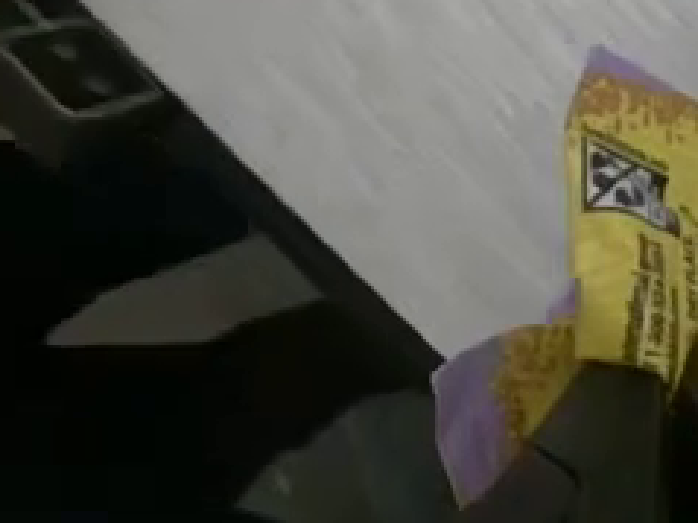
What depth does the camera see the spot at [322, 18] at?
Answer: 0.335 meters.
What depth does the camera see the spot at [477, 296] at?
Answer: 0.336 meters.
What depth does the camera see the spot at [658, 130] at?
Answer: 0.107 meters.
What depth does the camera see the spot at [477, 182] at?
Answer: 0.323 meters.
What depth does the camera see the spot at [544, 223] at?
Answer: 0.314 meters.
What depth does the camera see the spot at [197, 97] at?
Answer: 0.372 meters.
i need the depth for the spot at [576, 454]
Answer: 0.071 meters.
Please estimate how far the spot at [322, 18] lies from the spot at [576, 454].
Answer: 0.283 meters.
